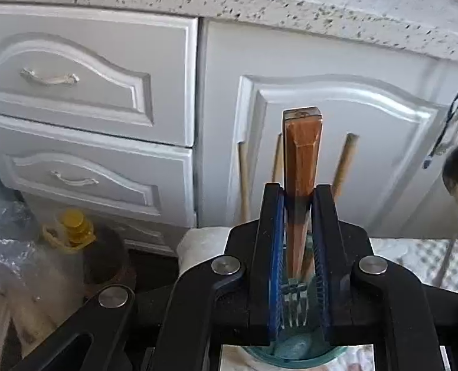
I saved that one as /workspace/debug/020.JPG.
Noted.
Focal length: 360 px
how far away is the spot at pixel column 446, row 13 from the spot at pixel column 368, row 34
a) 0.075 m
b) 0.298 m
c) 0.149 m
c
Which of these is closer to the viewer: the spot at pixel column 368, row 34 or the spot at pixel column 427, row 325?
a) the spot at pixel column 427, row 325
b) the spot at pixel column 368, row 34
a
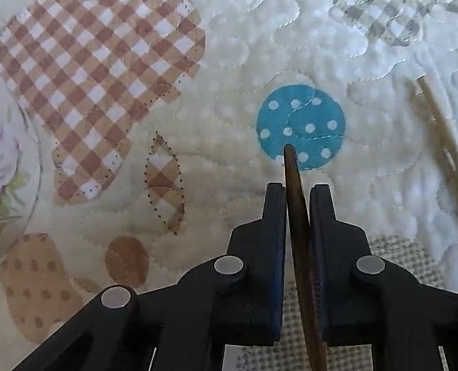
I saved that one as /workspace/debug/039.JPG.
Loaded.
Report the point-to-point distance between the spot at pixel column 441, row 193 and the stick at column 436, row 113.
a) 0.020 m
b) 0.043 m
b
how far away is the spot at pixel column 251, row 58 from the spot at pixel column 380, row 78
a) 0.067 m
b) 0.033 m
a
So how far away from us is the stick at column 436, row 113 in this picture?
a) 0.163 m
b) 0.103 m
a
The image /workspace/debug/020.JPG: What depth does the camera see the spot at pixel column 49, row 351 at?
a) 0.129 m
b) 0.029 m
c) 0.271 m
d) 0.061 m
d
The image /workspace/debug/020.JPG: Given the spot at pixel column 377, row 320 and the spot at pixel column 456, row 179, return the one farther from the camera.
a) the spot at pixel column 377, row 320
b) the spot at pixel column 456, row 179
b
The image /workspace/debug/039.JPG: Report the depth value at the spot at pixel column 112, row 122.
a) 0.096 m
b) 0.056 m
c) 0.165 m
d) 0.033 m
c
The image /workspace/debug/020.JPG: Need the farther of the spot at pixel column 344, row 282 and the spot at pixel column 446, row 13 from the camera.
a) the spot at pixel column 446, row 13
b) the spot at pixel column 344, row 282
a
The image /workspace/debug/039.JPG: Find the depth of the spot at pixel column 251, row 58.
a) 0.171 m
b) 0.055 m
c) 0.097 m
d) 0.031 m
a
